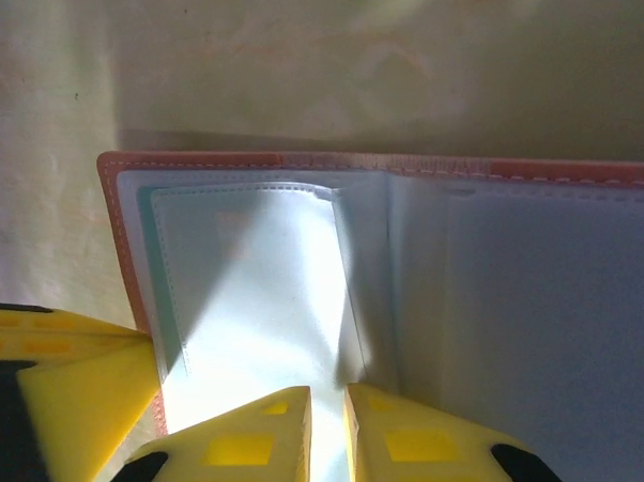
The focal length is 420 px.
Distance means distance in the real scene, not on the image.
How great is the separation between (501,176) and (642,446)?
0.05 meters

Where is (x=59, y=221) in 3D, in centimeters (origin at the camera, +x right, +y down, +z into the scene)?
(-9.3, -0.7, 14.7)

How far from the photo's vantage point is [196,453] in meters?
0.06

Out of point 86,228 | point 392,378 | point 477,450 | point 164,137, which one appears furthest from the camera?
point 86,228

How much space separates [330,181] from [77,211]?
0.331 feet

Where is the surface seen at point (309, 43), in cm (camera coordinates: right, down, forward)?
(-0.2, -3.9, 8.2)

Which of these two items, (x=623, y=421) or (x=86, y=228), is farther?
(x=86, y=228)

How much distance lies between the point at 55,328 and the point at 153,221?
4.1 centimetres

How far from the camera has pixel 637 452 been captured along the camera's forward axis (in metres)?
0.07

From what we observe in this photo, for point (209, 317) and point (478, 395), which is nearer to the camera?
point (478, 395)

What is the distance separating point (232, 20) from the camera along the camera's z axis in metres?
0.09

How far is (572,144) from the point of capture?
6.5 cm

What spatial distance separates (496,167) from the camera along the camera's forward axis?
2.74 inches

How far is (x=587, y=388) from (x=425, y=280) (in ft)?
0.11

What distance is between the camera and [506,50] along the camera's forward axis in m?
0.07

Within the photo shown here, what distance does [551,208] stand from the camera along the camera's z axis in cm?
6.6

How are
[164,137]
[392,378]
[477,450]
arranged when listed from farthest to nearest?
[164,137]
[392,378]
[477,450]

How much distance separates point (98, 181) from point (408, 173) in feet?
0.33

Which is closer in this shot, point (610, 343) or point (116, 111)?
point (610, 343)

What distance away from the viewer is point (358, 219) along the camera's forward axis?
0.269ft

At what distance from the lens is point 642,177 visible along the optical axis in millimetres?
60

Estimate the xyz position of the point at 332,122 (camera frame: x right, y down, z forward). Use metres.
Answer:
(0.002, -0.024, 0.084)
